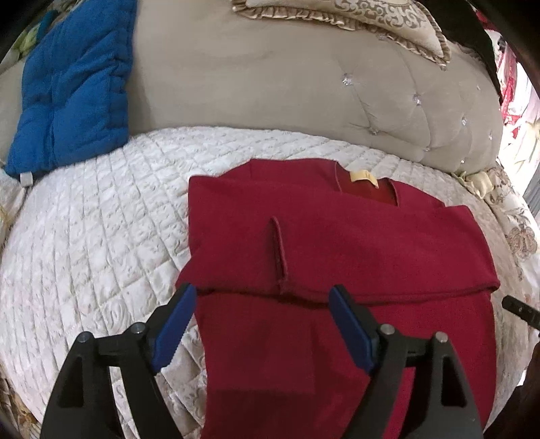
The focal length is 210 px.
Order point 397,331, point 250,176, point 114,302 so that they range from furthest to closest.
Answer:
point 250,176, point 114,302, point 397,331

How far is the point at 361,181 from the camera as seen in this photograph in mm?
262

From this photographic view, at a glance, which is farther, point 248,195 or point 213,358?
point 248,195

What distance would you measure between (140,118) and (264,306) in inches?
19.41

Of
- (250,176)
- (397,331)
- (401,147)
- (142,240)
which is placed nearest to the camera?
(397,331)

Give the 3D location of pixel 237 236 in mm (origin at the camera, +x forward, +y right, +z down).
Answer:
(171, -19, 4)

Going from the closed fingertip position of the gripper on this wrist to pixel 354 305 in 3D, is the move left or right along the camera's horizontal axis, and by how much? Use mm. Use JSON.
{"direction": "right", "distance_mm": 44}

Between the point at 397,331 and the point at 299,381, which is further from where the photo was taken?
the point at 299,381

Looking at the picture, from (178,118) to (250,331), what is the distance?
443mm

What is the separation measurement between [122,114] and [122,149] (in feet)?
0.250

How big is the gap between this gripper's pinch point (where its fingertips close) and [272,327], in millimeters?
41

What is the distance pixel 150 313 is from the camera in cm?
15.2

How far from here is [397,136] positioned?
0.335 m

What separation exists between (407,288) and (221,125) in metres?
0.424

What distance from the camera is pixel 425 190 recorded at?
28.4 centimetres

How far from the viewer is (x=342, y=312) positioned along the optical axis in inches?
3.50

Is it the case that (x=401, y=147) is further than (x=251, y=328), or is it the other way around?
(x=401, y=147)

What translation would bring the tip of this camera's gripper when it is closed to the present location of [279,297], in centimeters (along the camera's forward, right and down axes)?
(2.9, 1.5, 1.8)

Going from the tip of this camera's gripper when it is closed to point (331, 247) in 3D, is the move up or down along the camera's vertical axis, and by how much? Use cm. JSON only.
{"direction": "up", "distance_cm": 2.1}

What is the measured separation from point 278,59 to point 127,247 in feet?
1.253

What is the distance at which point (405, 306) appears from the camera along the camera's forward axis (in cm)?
15.5

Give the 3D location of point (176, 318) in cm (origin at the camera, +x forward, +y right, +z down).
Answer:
(8.1, -3.8, 3.9)

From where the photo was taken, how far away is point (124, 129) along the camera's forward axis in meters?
0.319

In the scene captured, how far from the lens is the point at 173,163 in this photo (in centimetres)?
28.0

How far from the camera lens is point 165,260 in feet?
0.611

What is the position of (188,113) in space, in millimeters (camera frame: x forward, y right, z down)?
(374, -156, -254)

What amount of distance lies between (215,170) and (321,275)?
0.656 ft
